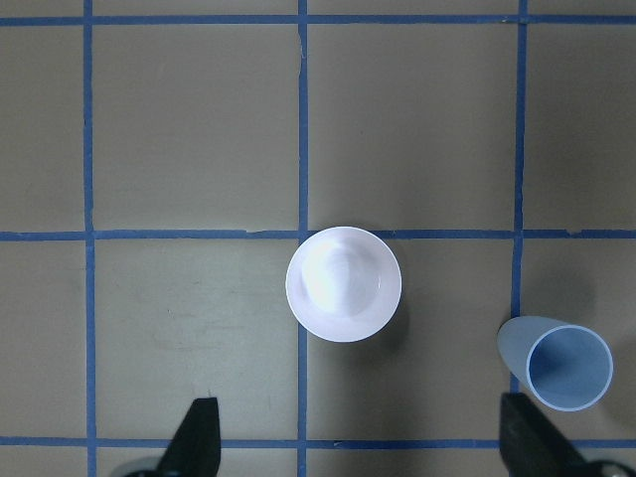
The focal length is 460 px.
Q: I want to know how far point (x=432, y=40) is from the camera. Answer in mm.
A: 512
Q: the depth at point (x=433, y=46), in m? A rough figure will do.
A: 0.51
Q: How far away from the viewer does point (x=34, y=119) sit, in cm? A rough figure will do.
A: 52
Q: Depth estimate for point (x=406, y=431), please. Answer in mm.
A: 523
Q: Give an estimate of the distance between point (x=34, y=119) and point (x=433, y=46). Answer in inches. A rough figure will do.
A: 18
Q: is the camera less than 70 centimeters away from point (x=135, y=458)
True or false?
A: True.
